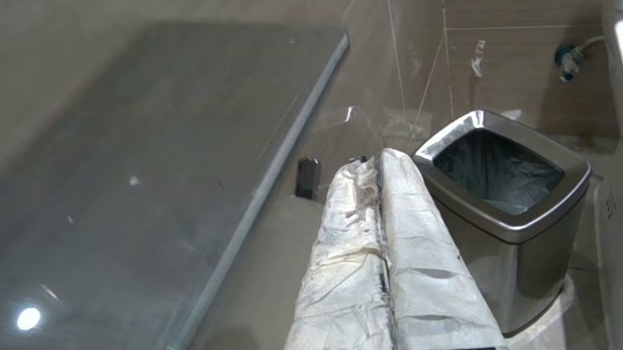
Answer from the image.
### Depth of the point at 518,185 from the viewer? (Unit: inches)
29.5 inches.

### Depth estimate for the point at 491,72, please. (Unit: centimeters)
102.2 centimeters.

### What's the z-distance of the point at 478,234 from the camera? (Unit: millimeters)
668 millimeters.

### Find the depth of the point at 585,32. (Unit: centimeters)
88.1 centimeters.

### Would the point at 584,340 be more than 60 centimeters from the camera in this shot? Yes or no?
Yes.

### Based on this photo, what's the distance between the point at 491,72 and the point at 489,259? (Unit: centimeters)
49.8 centimeters.

